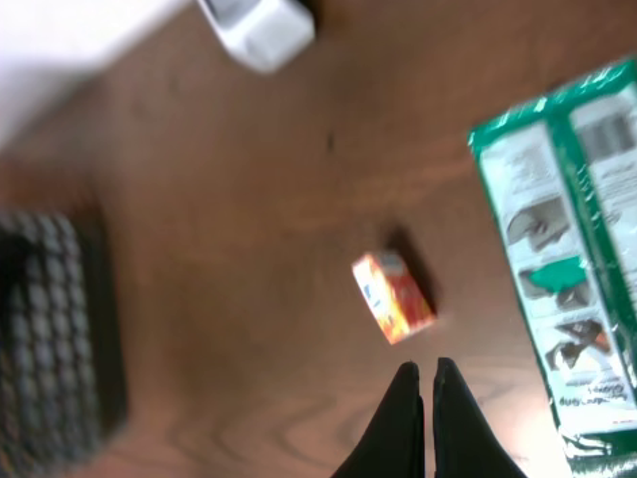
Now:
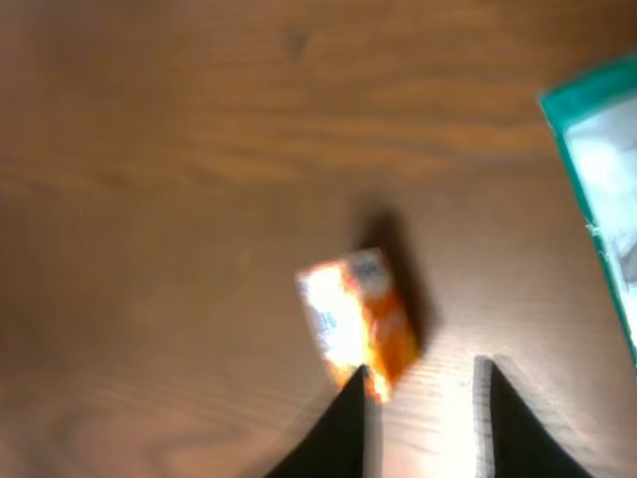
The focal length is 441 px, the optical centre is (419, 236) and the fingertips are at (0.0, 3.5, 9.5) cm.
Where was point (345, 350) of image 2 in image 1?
[379, 307]
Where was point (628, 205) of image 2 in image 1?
[508, 197]
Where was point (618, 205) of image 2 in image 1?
[504, 197]
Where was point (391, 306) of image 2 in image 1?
[405, 281]
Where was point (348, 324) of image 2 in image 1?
[378, 290]
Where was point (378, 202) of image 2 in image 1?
[392, 223]
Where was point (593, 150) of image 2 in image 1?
[492, 165]
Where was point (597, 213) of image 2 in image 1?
[495, 203]
